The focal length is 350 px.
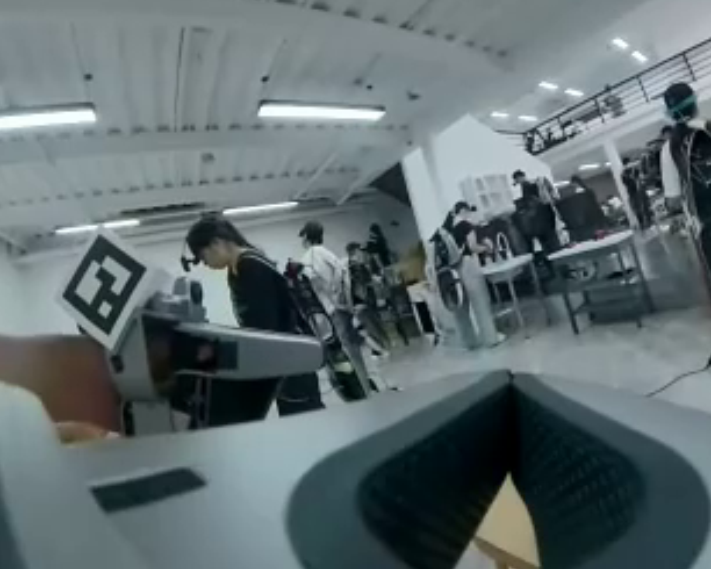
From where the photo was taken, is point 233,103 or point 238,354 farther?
point 233,103

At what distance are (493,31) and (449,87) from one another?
3.245ft

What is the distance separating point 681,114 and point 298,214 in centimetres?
515.8

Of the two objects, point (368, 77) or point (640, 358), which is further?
point (368, 77)

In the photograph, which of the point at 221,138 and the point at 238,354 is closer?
the point at 238,354

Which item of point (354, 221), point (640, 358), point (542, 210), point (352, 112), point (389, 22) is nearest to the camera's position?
point (640, 358)

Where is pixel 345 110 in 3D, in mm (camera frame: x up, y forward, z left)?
(1543, 3022, 175)

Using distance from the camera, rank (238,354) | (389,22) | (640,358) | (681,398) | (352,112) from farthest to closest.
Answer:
(352,112) → (389,22) → (640,358) → (681,398) → (238,354)

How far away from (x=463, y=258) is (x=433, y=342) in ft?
4.310

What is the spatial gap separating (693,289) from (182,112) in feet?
16.255

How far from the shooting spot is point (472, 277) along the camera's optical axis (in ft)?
12.030

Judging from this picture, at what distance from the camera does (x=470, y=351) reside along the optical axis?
3.751 metres

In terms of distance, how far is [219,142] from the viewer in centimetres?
372.7

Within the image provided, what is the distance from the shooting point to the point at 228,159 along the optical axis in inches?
177.80

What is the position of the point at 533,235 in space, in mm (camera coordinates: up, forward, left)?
(513, 3668, -2018)

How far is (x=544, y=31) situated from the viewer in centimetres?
235.9

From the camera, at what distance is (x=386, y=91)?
3.418m

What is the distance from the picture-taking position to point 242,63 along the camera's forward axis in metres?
2.634

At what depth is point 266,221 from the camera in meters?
5.610

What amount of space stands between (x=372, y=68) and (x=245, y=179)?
9.414 ft

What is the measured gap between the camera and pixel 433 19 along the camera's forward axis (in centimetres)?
228.2

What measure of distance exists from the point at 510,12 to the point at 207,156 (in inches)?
151.52

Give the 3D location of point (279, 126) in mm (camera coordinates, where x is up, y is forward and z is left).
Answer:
(1712, 3892, 940)
